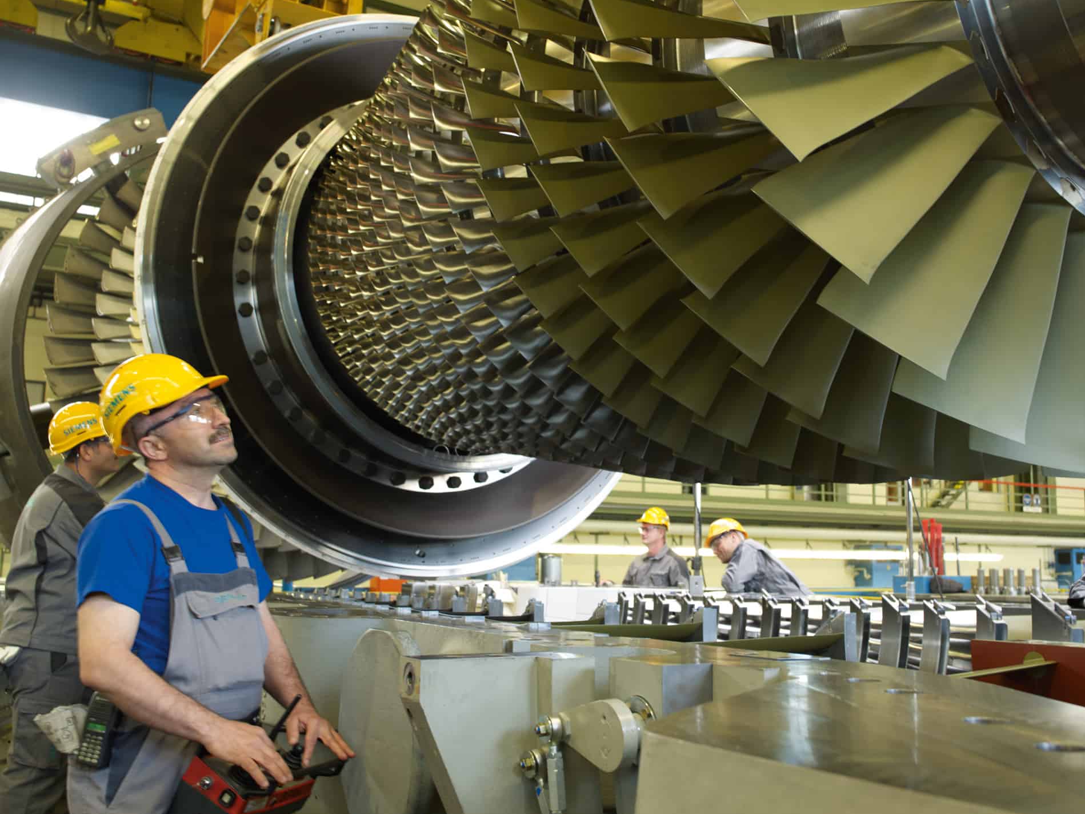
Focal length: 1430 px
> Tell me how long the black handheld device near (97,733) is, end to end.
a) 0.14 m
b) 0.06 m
a)
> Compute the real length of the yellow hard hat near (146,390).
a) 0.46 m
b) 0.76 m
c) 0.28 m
c)
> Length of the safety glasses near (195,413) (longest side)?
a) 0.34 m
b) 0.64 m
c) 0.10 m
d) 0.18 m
d)
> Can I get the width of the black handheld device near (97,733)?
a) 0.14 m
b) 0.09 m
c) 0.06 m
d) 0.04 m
c)
